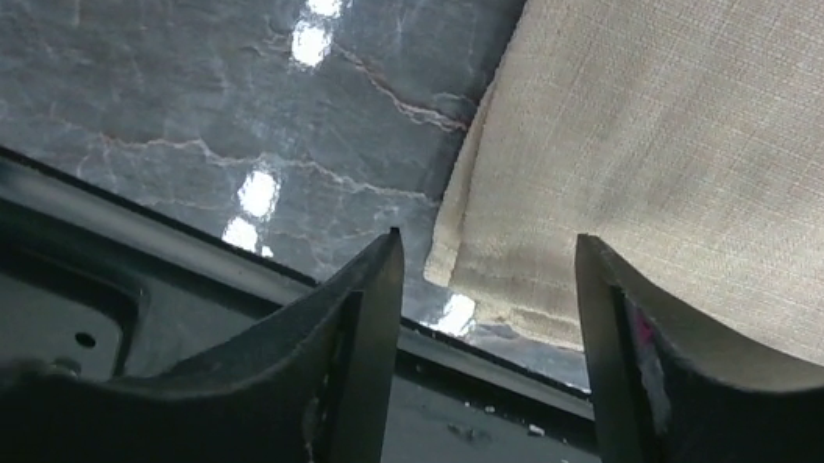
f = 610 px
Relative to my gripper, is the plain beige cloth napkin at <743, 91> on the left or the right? Right, that's it.
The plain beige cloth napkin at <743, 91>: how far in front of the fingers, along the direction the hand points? About 0.02 m, forward only.
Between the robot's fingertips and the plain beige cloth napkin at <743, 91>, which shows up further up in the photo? In the photo, the plain beige cloth napkin at <743, 91> appears further up.
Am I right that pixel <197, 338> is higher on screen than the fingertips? No.
